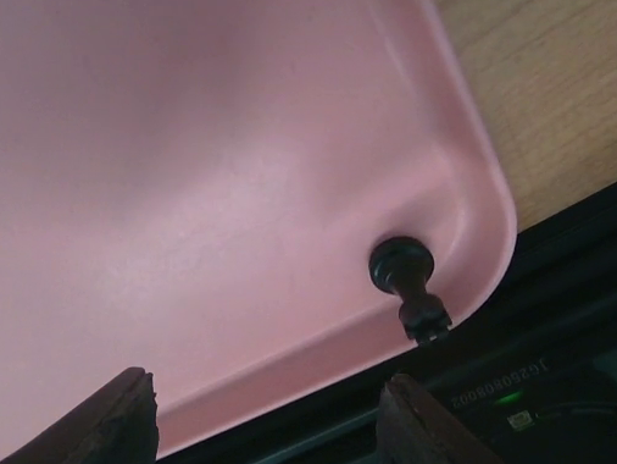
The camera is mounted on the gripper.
- Figure out if the end effector must move up or down in its own image frame to point at the pink tray at x=153, y=145.
- Pointing the TCP at the pink tray at x=153, y=145 means moving it in the image up.
- Should the hand be moved left or right to match up with the pink tray at x=153, y=145?
- The pink tray at x=153, y=145 is positioned to the gripper's left.
- After going 0.021 meters forward, am I still short of the pink tray at x=153, y=145?
- Yes.
